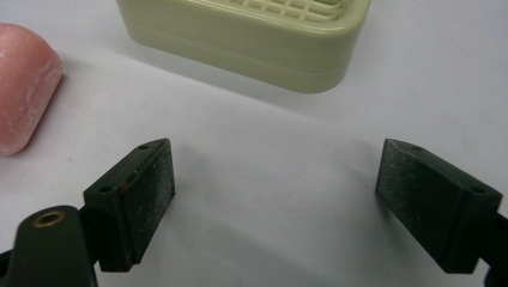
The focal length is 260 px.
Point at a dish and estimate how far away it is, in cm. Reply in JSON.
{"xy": [252, 36], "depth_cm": 10.8}
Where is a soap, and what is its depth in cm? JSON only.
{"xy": [20, 84], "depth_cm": 10.1}
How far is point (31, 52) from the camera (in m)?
0.106
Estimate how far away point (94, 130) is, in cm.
11.4
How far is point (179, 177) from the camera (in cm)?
10.5
